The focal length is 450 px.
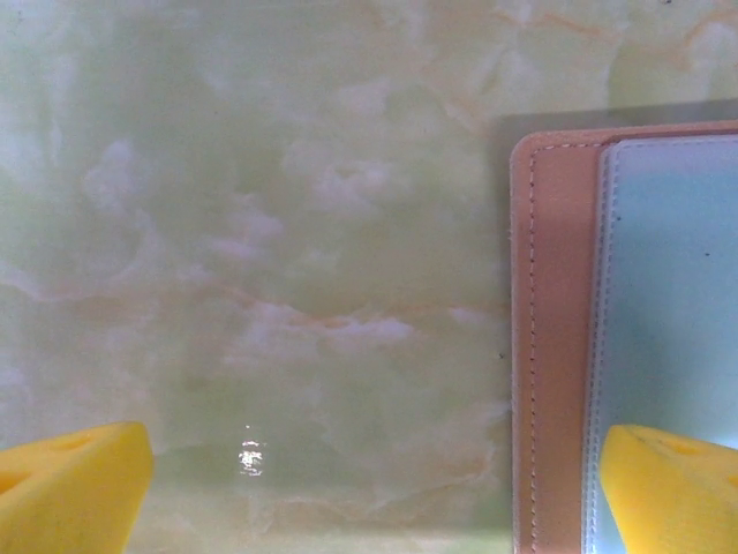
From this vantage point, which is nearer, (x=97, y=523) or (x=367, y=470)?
(x=97, y=523)

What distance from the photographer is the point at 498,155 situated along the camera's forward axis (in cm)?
9.4

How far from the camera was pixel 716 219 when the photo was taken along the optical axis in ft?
0.28

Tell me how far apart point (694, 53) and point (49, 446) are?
0.472ft

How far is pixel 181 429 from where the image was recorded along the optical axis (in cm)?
10.1

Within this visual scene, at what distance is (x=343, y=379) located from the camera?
0.10 meters

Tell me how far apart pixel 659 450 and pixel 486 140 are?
6.5 centimetres

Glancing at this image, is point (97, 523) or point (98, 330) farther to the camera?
point (98, 330)

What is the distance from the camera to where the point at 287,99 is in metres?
0.09

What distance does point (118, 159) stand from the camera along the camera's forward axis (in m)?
0.10

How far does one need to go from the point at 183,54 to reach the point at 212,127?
0.02 m

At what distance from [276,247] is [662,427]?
0.09 metres

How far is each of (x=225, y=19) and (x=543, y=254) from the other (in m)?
0.08

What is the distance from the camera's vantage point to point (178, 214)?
96mm

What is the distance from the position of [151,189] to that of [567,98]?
0.293ft

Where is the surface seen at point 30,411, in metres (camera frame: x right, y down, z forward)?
(-0.076, 0.030, 0.100)

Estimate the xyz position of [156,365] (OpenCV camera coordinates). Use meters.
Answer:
(-0.047, 0.019, 0.099)

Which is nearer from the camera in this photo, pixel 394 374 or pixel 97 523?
pixel 97 523

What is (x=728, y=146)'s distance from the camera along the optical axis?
0.09 metres

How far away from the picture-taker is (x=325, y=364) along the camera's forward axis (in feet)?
0.33

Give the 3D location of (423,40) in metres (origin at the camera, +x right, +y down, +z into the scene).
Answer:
(0.011, -0.048, 0.092)
